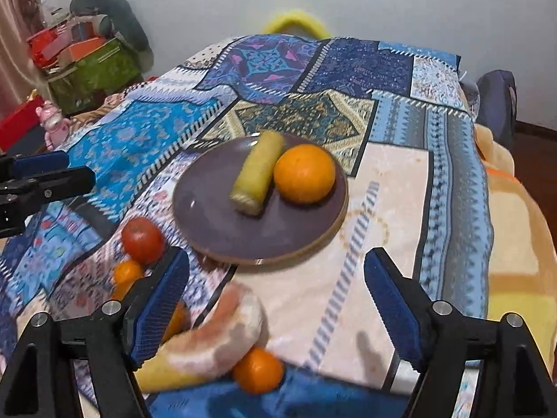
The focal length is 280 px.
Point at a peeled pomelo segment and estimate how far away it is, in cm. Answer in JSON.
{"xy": [199, 355], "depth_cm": 14.6}
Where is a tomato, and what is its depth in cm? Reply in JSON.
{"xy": [143, 240], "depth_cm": 24.4}
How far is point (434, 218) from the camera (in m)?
0.26
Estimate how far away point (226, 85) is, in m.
0.47
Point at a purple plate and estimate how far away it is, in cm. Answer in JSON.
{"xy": [286, 230], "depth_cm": 27.2}
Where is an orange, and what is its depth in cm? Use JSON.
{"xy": [304, 173], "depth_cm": 26.9}
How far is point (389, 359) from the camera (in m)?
0.18
